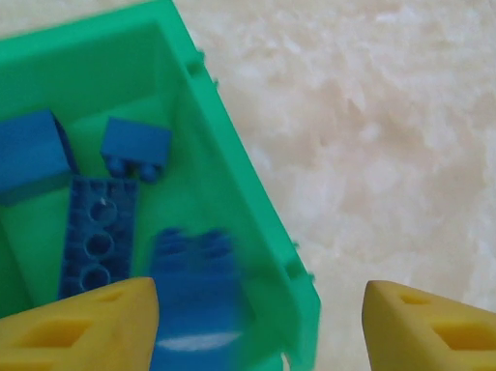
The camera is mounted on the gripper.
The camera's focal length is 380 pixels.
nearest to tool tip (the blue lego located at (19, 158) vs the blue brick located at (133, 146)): The blue brick
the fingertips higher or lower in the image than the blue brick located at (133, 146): Lower
